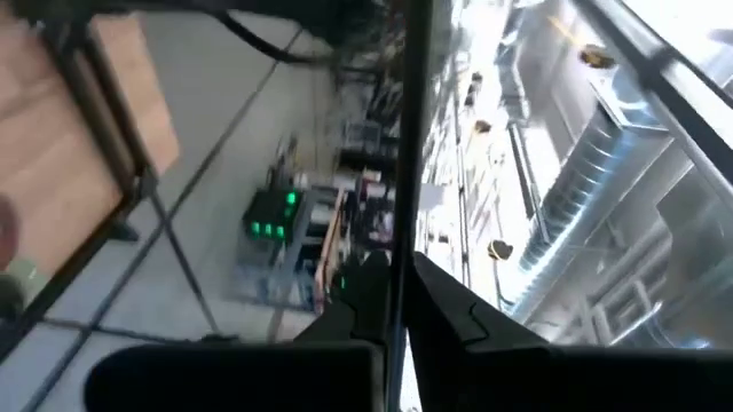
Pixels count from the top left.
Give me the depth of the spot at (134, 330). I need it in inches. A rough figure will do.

The camera is 85in from the spot at (134, 330).

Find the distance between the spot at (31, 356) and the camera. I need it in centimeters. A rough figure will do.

It's 150cm away.

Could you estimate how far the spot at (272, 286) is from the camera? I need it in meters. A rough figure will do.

It's about 3.76m away.

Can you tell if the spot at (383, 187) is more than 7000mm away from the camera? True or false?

False.

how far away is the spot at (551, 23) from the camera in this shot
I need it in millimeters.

It's about 3349mm away.

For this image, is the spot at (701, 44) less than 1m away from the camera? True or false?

False.

